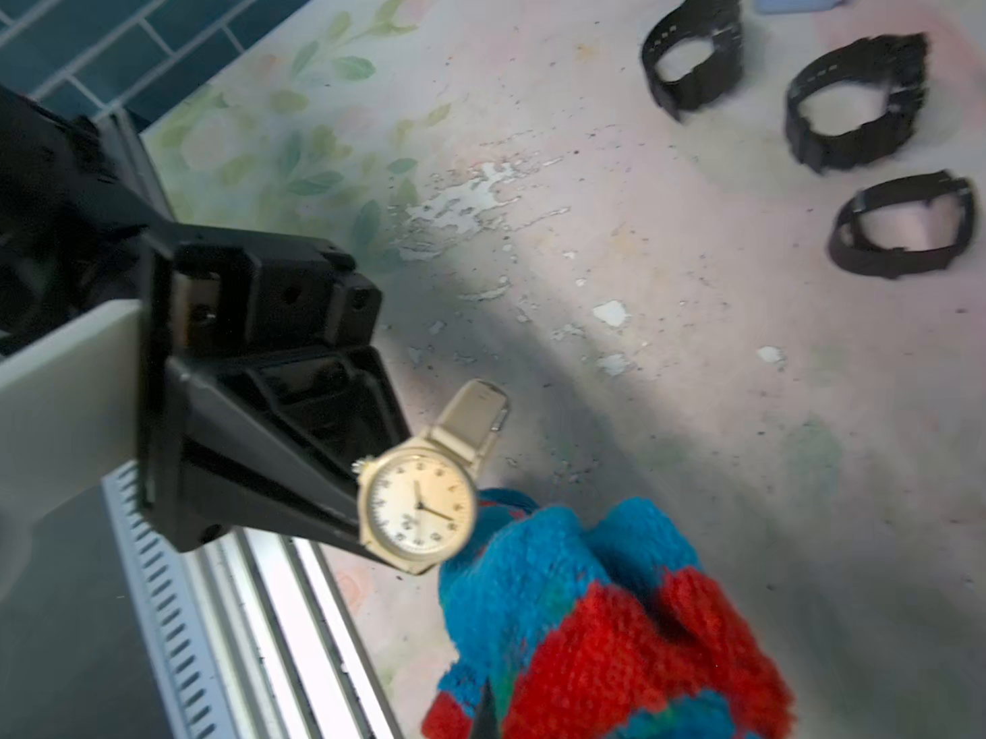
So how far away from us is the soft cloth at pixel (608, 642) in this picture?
6.9 centimetres

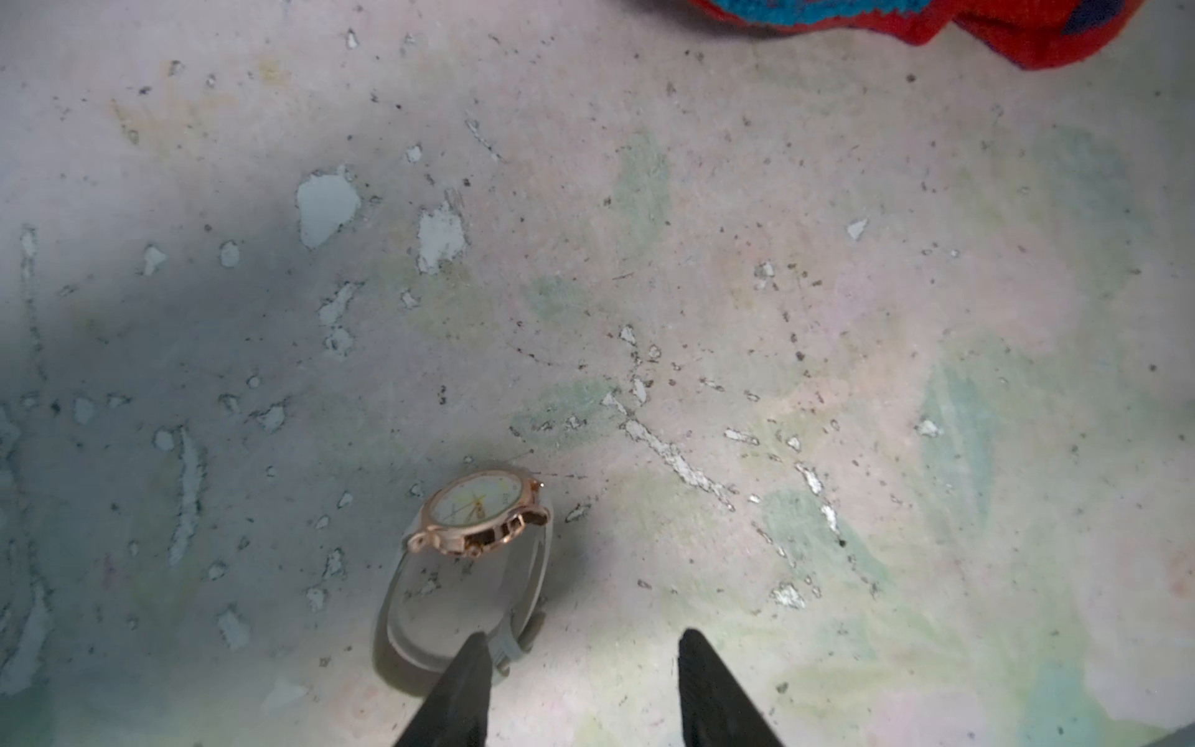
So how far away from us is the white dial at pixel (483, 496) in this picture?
11.7 centimetres

